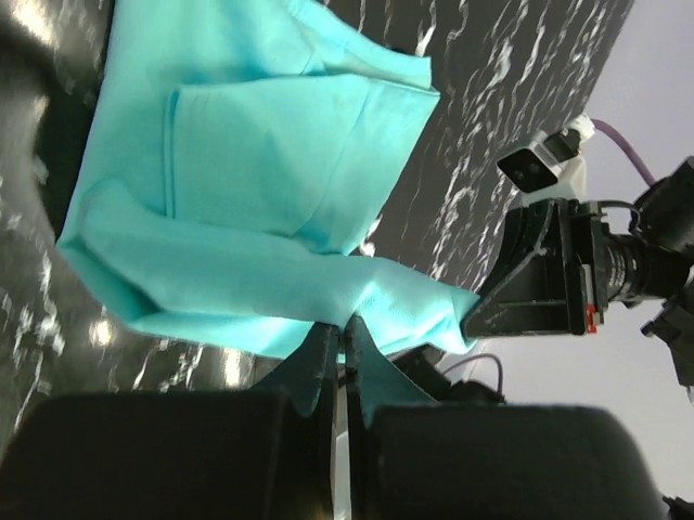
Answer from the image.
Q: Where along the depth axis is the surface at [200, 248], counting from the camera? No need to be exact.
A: Depth: 20 centimeters.
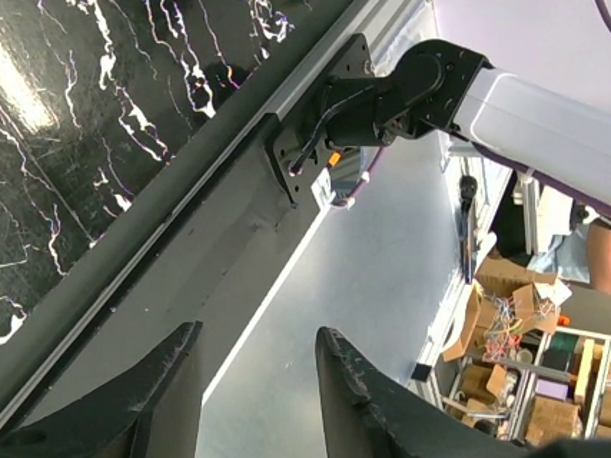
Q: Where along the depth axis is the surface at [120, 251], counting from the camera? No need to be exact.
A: Depth: 36 centimeters.
